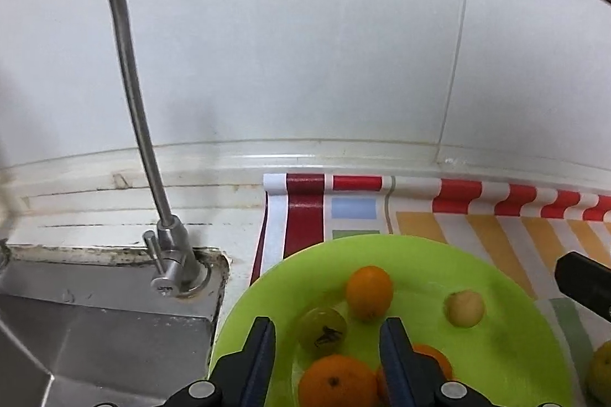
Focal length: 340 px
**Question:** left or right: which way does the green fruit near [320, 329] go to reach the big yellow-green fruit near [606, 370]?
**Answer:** Right

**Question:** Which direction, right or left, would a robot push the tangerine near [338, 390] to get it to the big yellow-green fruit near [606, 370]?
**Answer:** Right

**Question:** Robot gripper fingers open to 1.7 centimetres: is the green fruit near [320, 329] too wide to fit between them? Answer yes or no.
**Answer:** Yes

